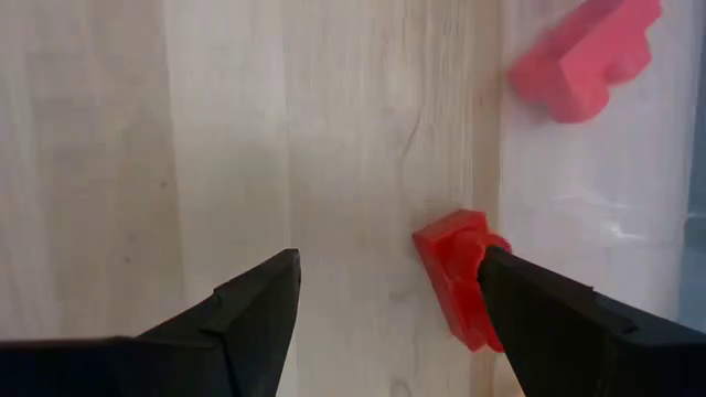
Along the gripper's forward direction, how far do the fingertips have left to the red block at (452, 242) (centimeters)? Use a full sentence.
In the pointing direction, the distance still to close between the jaws and the red block at (452, 242) is 5.4 centimeters.
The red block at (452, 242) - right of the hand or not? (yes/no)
Yes.
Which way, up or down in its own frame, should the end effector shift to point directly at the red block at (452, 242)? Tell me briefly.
Move down.
